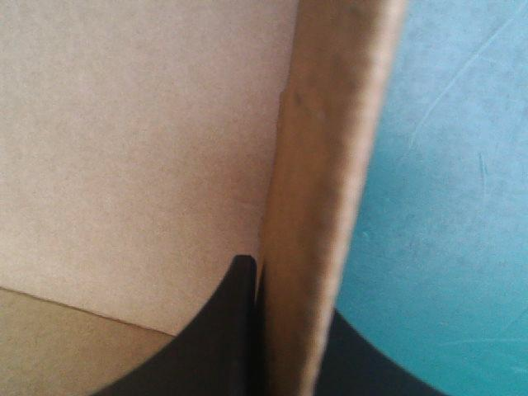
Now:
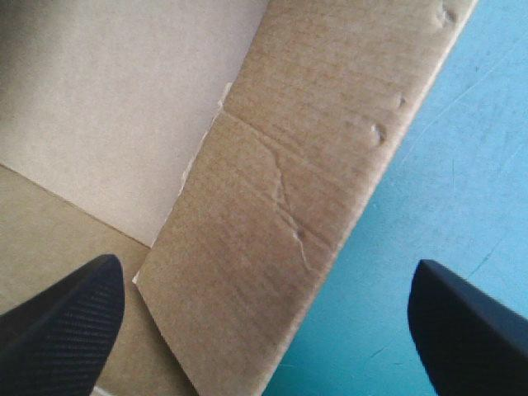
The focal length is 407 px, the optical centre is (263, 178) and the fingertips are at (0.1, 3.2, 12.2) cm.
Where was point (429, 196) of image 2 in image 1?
[447, 211]
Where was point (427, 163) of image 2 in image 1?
[439, 162]
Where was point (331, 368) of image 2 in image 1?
out of view
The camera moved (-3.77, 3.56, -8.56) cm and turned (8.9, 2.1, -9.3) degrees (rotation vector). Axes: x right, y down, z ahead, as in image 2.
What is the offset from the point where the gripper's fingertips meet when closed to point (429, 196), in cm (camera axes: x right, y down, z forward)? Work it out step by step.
In image 1: (447, 211)
Lens distortion: small
With the camera's turn undone = (447, 211) rotated by (-8.9, -2.1, 9.3) degrees = (422, 304)
Shift in y = 304 - 196 = 108 px
Pixels from centre = 304 - 178 = 126 px
Depth = (focal length * move down - pixels from centre * move ahead) / shift = (407 * 3.56 - 126 * (-8.56)) / 108 = (1448.92 - (-1078.56)) / 108 = 2527.48 / 108 = 23.4 cm
Right of the camera = (x - centre x) * depth / focal length = (429 - 263) * 23.4 / 407 = 9.5 cm
Down from the camera = (y - centre y) * depth / focal length = (196 - 178) * 23.4 / 407 = 1.0 cm
Offset = (right, down, depth) - fingertips = (9.5, 1.0, 23.4) - (0.1, 3.2, 12.2) = (9.4, -2.2, 11.2) cm
Between the fingers? no
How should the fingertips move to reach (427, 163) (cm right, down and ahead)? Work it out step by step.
In image 1: (439, 162)
Lens distortion: small
With the camera's turn undone = (439, 162) rotated by (-8.9, -2.1, 9.3) degrees = (419, 252)
Shift in y = 252 - 163 = 89 px
Pixels from centre = 252 - 178 = 74 px
Depth = (focal length * move down - pixels from centre * move ahead) / shift = (407 * 3.56 - 74 * (-8.56)) / 89 = (1448.92 - (-633.44)) / 89 = 2082.36 / 89 = 23.4 cm
Right of the camera = (x - centre x) * depth / focal length = (427 - 263) * 23.4 / 407 = 9.4 cm
Down from the camera = (y - centre y) * depth / focal length = (163 - 178) * 23.4 / 407 = -0.9 cm
Offset = (right, down, depth) - fingertips = (9.4, -0.9, 23.4) - (0.1, 3.2, 12.2) = (9.3, -4.1, 11.2) cm
Between the fingers? no
